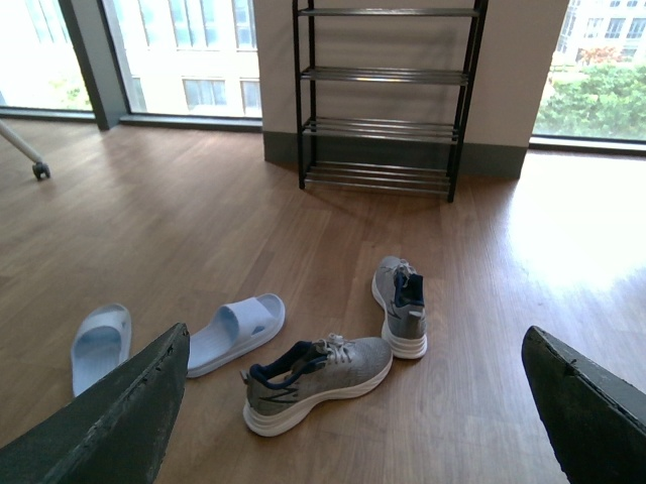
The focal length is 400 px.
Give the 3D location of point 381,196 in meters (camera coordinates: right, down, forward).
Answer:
(0.189, -0.165, 1.314)

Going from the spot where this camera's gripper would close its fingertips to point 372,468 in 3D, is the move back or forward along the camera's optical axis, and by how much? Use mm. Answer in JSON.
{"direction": "forward", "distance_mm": 475}

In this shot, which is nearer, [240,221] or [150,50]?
[240,221]

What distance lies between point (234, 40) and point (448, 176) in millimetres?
1167

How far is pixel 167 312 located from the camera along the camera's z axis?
2.789 feet

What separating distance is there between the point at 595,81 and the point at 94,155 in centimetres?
205.1

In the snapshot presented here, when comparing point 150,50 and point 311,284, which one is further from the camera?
point 150,50

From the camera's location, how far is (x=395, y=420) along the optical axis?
0.639 meters

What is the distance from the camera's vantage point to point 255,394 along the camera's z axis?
61.5cm

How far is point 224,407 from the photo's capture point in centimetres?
66.4

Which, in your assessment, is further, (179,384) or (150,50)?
(150,50)

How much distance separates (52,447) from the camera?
0.061m

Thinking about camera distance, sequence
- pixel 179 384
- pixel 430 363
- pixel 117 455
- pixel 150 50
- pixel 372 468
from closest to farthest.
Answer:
pixel 117 455 < pixel 179 384 < pixel 372 468 < pixel 430 363 < pixel 150 50

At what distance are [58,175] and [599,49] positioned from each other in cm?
210.9

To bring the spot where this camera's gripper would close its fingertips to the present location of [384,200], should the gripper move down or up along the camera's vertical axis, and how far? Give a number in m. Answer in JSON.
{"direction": "up", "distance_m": 0.171}

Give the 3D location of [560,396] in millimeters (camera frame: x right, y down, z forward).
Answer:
(51, 32, 85)

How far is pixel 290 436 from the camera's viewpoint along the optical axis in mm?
620

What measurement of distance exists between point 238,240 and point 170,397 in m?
1.021

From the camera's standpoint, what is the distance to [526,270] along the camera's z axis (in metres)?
0.959

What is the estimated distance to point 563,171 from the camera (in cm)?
146.8

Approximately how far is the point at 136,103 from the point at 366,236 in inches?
62.00

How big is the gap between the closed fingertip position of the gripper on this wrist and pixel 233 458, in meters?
0.593

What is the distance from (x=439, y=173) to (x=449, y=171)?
0.072 m

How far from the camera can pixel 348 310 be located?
2.812ft

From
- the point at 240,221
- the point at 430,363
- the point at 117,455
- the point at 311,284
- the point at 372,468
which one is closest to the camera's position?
the point at 117,455

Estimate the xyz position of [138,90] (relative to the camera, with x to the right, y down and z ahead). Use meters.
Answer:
(-0.927, -0.788, 2.006)

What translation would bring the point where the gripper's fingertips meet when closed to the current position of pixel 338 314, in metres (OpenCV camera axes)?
(0.025, 0.120, 0.748)
